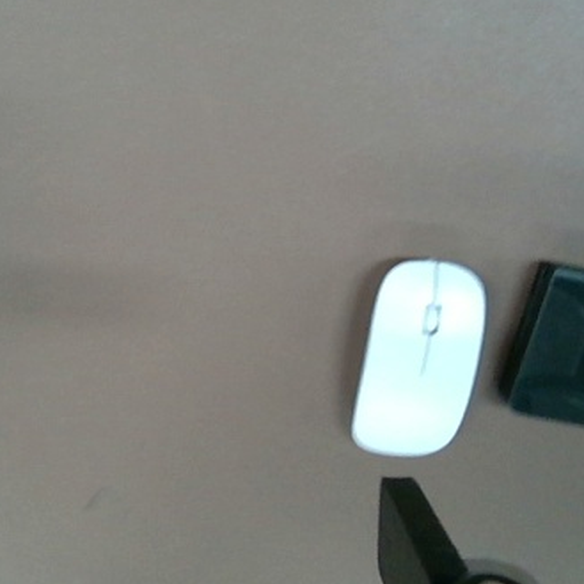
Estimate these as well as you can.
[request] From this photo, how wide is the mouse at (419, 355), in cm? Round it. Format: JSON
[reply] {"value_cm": 6}
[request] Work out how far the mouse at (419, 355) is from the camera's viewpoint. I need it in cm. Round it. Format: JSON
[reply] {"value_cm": 35}
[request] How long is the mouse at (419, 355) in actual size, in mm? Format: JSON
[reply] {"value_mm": 108}
